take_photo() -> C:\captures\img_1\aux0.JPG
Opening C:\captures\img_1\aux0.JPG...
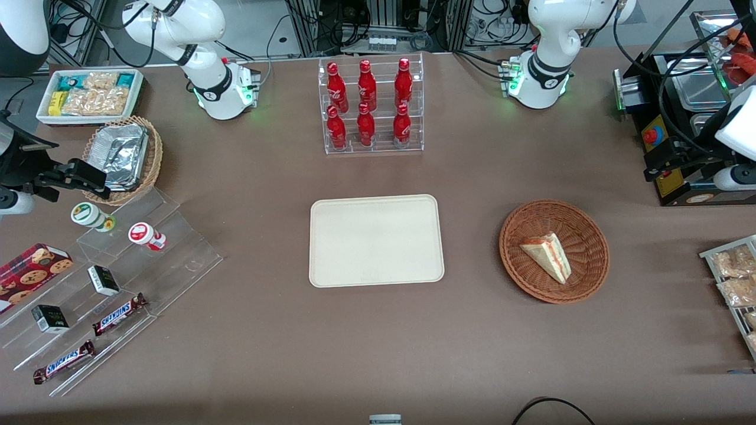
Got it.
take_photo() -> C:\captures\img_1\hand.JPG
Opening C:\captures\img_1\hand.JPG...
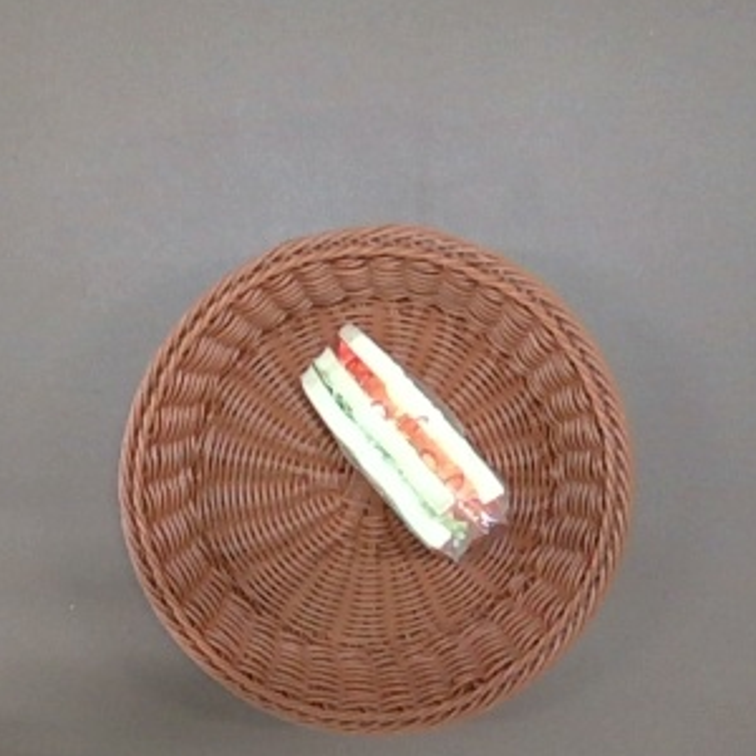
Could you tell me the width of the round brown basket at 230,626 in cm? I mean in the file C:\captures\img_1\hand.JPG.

29.0 centimetres

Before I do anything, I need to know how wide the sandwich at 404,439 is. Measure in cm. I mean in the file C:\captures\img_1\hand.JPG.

5.3 centimetres

